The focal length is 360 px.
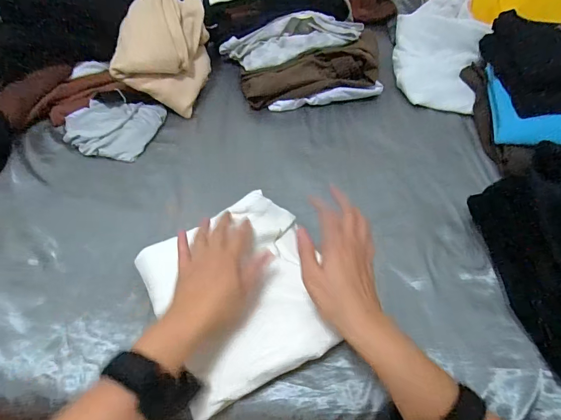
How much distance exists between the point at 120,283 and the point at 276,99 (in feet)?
1.49

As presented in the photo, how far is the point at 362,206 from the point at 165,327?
377mm

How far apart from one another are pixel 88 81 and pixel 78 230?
0.34 metres

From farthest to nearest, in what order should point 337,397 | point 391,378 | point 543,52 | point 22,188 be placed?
point 543,52 > point 22,188 > point 337,397 > point 391,378

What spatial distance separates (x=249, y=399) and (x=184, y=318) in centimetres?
16.1

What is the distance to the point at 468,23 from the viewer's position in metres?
0.74

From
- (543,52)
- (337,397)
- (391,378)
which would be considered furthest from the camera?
(543,52)

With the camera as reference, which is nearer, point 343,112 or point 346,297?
point 346,297

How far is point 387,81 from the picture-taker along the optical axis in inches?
31.95

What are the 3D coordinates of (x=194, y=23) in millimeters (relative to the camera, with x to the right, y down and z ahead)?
(-166, -359, 695)

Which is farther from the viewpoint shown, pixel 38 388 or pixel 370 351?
pixel 38 388

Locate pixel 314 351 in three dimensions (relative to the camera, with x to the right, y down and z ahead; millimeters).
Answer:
(36, 154, 391)

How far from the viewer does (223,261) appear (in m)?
0.39

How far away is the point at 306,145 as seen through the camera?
68.9 cm

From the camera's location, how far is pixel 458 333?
0.46 m

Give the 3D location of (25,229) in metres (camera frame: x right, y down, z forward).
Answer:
(-0.390, 0.029, 0.553)

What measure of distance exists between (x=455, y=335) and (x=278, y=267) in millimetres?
243

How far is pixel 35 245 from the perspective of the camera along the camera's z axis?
533 mm

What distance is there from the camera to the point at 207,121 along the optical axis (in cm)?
70.6

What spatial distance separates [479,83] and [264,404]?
0.76 m

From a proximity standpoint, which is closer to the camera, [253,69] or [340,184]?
[340,184]

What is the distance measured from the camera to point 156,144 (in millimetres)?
662

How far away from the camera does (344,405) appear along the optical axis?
0.42 metres
